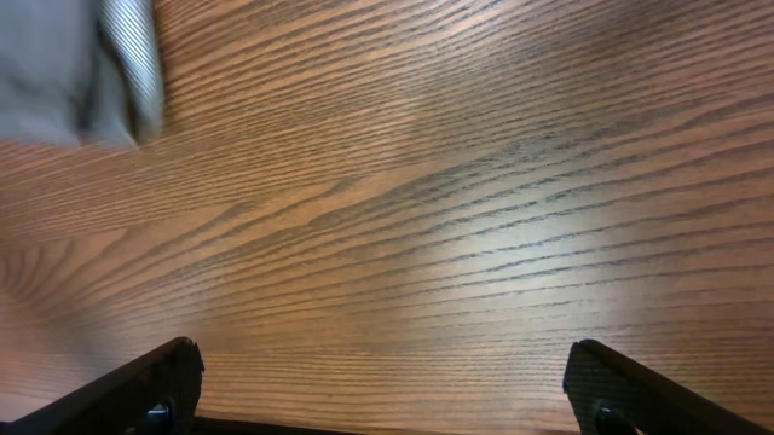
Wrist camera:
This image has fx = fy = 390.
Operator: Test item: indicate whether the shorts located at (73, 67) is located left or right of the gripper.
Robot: I'd say left.
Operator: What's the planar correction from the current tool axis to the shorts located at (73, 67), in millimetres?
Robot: It's 179 mm to the left and 56 mm up.
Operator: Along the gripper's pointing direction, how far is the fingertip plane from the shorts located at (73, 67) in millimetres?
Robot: The shorts located at (73, 67): 165 mm.
